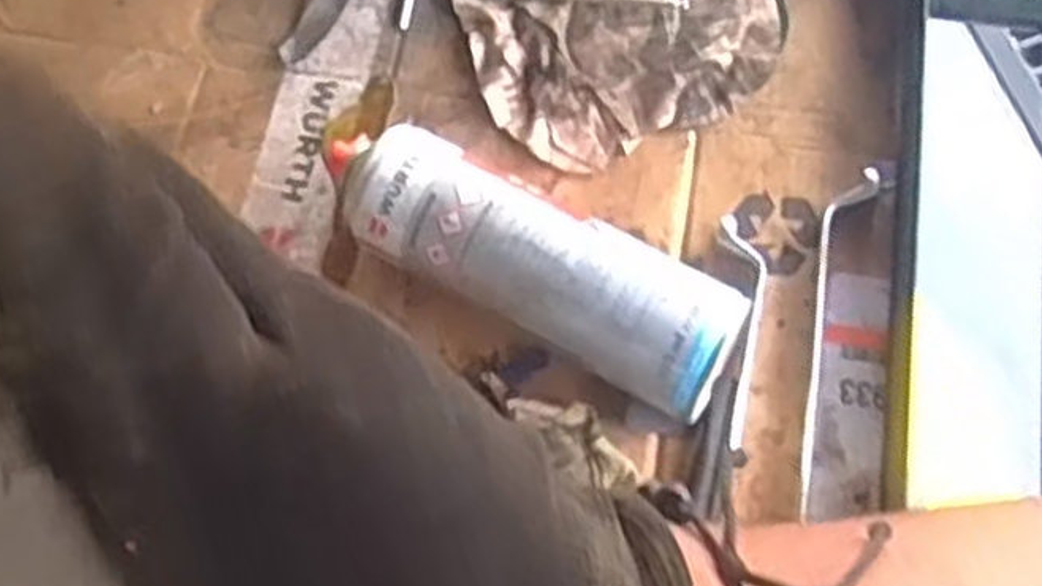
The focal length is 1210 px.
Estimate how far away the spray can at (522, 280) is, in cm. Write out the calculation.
Endpoints: (326, 156), (727, 363)
Actual span ≈ 22.2 cm
Apparent span = √((727 − 326)² + (363 − 156)²) = 451 px
Distance = focal length × actual span / apparent span = 1210 × 22.2 / 451 = 59.6 cm
